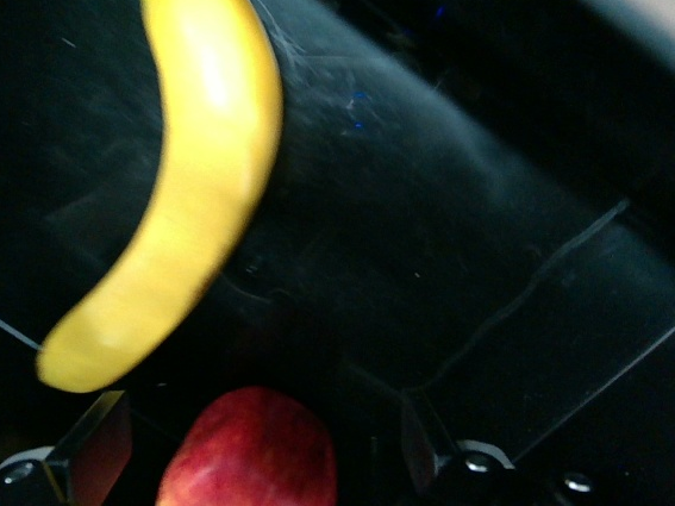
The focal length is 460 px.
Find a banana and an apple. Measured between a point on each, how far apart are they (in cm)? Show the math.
Banana: pixel (185, 179), depth ~ 15.2 cm
Apple: pixel (249, 450), depth ~ 17.2 cm
Difference across the image ~ 10.1 cm
Depth difference = 17.2 - 15.2 = 2.0 cm
Straight-line distance = sqrt(difference across the image**2 + depth difference**2) = sqrt(10.1**2 + 2.0**2) = 10.3 cm
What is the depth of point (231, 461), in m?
0.168
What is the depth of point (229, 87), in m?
0.143
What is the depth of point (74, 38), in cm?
18.1
